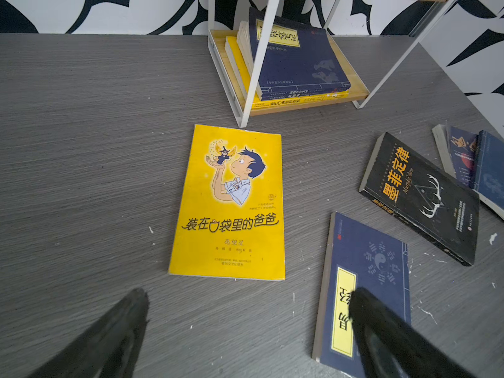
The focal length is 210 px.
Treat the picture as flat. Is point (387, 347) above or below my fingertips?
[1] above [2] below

[2] below

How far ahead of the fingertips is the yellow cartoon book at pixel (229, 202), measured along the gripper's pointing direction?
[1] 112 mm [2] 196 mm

[2] 196 mm

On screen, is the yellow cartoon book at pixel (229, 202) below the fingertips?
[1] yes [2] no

[2] no

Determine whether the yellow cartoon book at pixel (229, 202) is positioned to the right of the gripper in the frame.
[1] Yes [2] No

[2] No

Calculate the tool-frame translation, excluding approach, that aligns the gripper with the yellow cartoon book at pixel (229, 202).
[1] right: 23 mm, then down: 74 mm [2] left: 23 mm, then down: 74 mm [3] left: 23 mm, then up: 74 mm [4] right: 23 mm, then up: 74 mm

[2] left: 23 mm, then down: 74 mm

